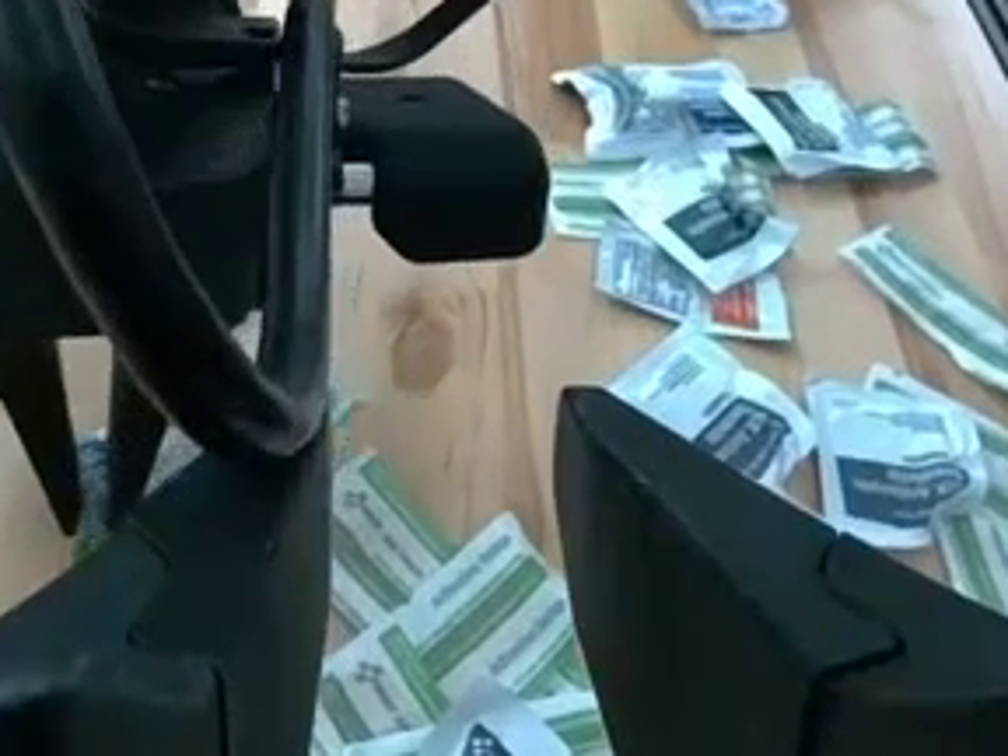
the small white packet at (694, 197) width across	2.0 in
